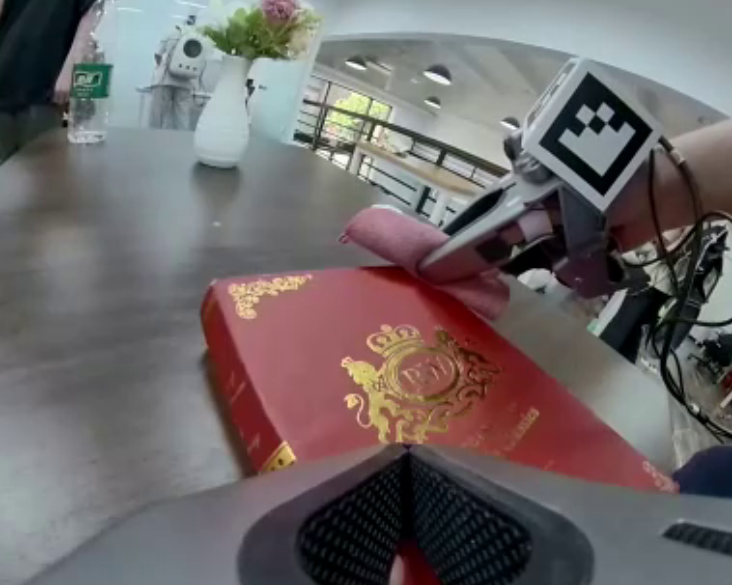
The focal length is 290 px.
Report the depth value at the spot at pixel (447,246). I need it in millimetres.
217 millimetres
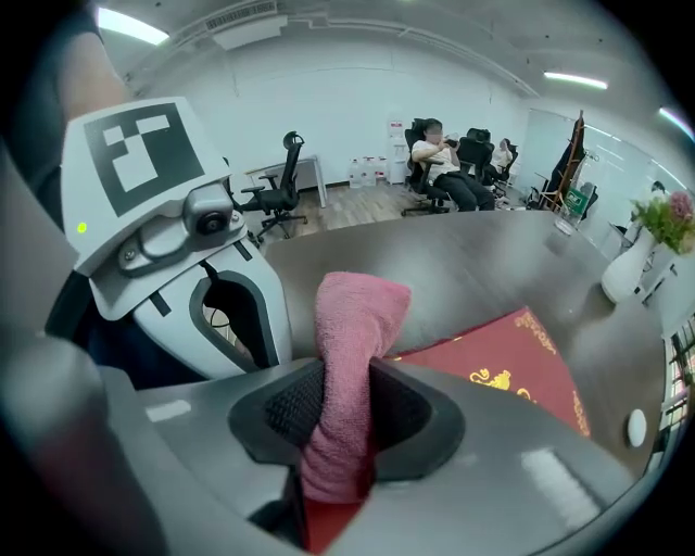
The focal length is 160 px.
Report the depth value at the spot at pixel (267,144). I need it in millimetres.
2032 millimetres
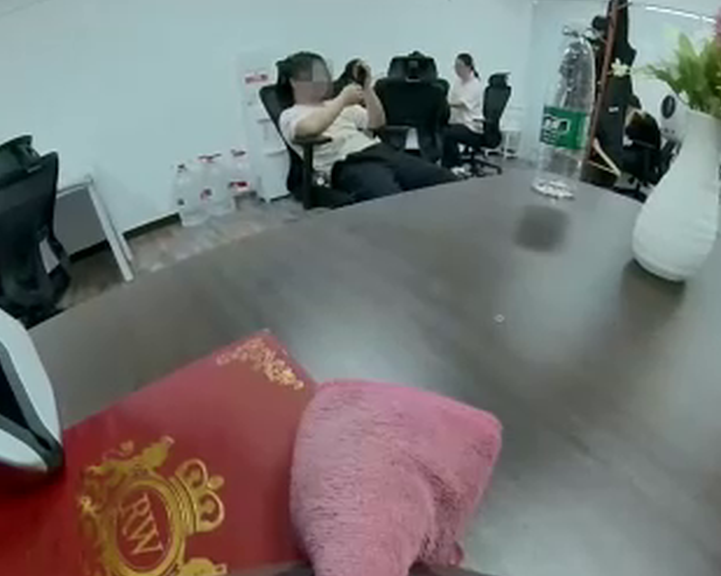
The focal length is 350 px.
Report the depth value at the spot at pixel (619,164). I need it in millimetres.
1971 millimetres
